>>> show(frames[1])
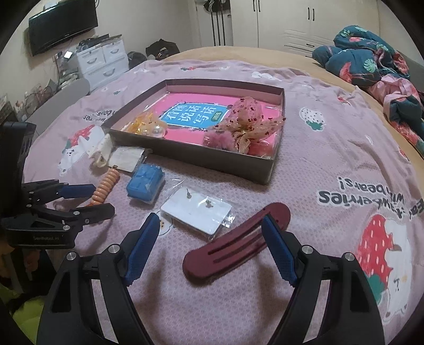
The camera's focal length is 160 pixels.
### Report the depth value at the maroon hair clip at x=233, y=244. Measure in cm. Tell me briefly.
The camera is 13.1 centimeters from the maroon hair clip at x=233, y=244.

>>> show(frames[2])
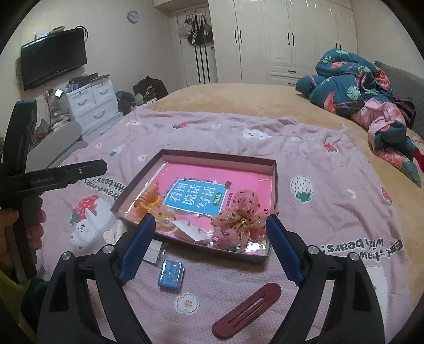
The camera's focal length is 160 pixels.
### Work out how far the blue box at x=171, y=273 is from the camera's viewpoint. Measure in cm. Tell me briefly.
About 19.6 centimeters from the camera.

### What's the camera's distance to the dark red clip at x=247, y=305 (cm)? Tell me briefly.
Depth: 15.9 centimeters.

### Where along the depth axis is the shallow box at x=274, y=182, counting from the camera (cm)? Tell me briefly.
Approximately 31.7 centimeters.

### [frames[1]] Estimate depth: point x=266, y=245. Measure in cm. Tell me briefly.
The camera is 13.0 centimeters from point x=266, y=245.

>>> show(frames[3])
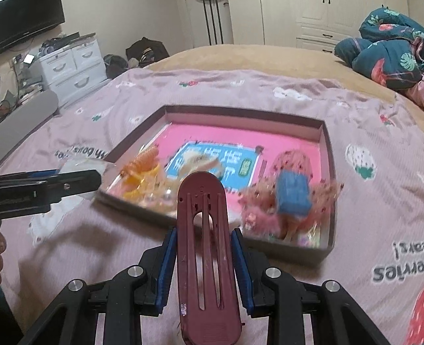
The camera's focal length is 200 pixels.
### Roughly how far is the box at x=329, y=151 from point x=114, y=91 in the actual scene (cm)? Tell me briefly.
Around 68.1 centimeters.

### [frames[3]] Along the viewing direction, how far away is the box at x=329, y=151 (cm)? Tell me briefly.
That's 23.5 centimeters.

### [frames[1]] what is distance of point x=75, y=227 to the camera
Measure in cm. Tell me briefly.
Approximately 10.5 centimeters.

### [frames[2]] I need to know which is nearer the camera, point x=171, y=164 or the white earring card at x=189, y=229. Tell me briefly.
Pretty sure it's the white earring card at x=189, y=229.

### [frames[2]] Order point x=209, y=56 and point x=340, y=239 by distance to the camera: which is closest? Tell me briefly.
It looks like point x=340, y=239 is nearer.

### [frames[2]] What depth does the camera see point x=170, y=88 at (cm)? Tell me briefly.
I'd estimate 285.6 centimeters.

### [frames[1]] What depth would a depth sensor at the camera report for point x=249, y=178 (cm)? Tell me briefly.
I'd estimate 18.7 centimeters.

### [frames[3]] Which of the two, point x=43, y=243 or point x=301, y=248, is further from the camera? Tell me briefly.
The more distant is point x=43, y=243.

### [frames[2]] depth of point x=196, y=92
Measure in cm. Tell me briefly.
120.8 centimeters, roughly.

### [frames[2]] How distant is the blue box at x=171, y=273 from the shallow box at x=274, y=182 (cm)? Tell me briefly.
Around 25.5 centimeters, point to point.

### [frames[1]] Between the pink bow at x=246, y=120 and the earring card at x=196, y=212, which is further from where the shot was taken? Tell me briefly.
The pink bow sits farther back.

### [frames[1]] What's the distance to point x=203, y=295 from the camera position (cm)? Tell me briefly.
I'd estimate 10.5 centimeters.

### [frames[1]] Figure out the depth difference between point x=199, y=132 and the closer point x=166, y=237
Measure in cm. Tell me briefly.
That's about 11.0 centimeters.

